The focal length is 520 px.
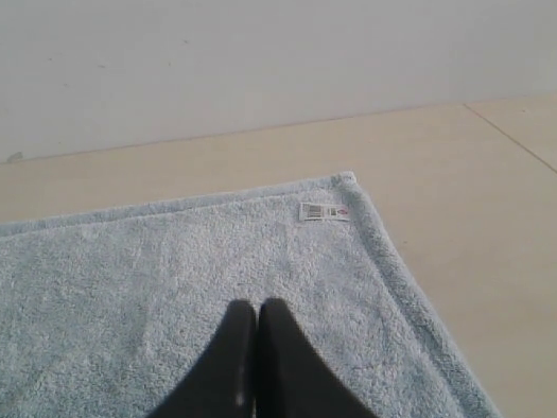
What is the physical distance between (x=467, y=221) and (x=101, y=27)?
1.420ft

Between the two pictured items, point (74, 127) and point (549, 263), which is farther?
point (74, 127)

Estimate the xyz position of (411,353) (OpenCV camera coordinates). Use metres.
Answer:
(0.086, 0.094, 0.346)

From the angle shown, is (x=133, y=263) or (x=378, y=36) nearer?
(x=133, y=263)

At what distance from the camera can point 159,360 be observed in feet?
1.16

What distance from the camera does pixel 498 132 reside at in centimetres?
62.3

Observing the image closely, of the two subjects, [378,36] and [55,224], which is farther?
[378,36]

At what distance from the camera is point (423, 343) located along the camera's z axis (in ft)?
1.16

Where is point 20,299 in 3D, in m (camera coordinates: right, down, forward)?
(-0.206, 0.073, 0.417)

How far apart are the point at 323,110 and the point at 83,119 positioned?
300mm

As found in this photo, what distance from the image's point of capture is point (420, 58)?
0.67 m

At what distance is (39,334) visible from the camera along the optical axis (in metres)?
0.38

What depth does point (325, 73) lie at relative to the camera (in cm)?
65.4

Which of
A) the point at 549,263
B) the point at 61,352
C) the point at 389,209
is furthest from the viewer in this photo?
the point at 389,209

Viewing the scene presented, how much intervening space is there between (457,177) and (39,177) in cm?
46.2

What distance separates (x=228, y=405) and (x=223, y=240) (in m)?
0.39

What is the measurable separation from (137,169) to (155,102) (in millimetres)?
91

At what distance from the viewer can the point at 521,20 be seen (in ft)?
2.18

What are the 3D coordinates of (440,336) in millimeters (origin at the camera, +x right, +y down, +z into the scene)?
(108, 85, 357)

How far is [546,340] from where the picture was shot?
0.35 m

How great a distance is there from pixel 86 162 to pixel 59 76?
103mm

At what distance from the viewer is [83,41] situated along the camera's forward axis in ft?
1.89

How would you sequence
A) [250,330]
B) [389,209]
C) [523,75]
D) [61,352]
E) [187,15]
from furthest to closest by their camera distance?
[523,75] > [187,15] > [389,209] > [61,352] > [250,330]
